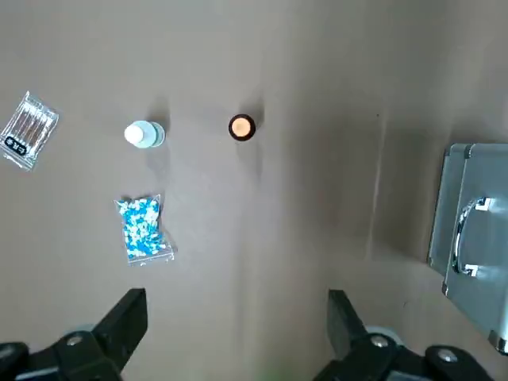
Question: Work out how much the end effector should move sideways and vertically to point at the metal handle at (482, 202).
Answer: 0.303 metres right, 0.009 metres up

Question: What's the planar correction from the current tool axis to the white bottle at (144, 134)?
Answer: 0.175 metres left, 0.104 metres up

